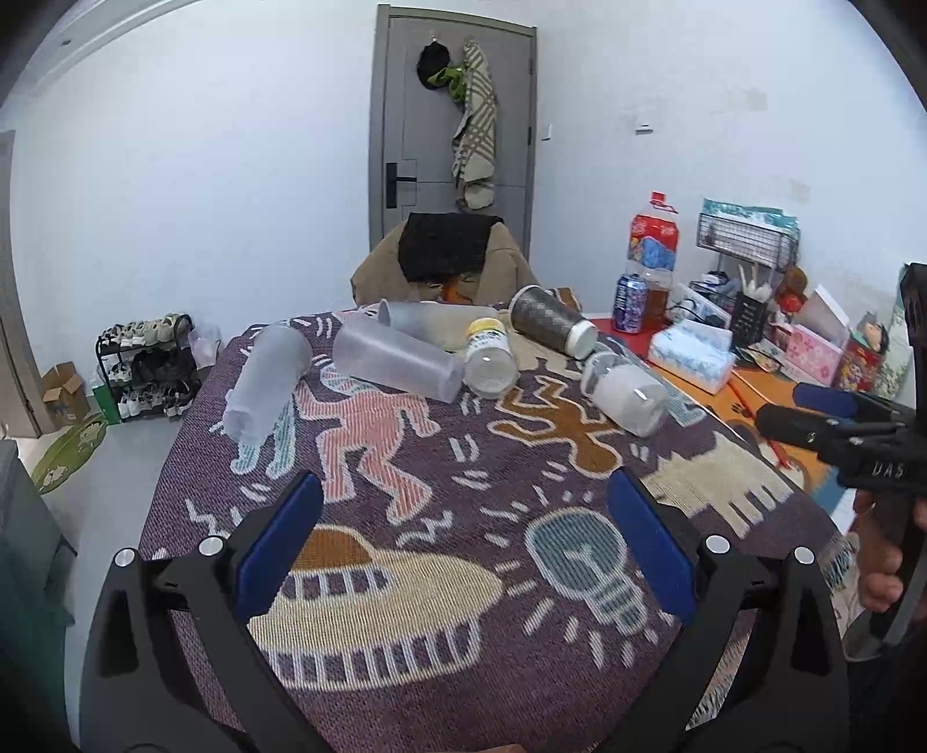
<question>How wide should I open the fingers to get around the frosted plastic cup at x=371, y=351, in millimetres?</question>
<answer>about 68 millimeters</answer>
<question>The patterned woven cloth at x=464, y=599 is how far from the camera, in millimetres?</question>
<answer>about 213 millimeters</answer>
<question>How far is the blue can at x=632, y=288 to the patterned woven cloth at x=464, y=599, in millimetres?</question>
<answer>about 615 millimeters</answer>
